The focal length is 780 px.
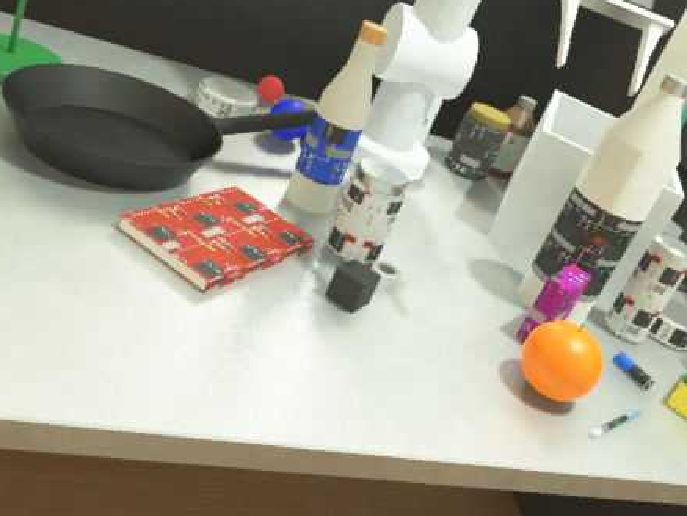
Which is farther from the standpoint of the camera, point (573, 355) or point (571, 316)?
point (571, 316)

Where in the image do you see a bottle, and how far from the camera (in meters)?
(336, 126), 0.888 meters

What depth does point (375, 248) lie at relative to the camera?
0.864 metres

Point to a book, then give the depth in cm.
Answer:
(215, 237), 78.6 cm

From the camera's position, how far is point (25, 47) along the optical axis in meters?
1.005

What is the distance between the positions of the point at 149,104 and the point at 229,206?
222 mm

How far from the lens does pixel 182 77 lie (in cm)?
117.0

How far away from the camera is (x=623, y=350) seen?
3.056 feet

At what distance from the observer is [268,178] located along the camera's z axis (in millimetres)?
982

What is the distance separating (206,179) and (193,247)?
0.180 metres

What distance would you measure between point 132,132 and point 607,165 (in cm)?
55.7

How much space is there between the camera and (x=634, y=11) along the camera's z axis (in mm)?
690

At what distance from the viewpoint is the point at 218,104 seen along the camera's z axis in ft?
3.501

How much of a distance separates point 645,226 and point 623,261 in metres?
0.056

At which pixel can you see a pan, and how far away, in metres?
[119,126], 0.944 metres

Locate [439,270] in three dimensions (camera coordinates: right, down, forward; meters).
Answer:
(0.117, 0.015, 0.936)

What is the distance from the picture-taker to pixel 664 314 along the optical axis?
97.9cm

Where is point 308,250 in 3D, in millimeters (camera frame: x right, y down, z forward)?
(-38, -9, 858)

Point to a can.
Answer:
(225, 98)
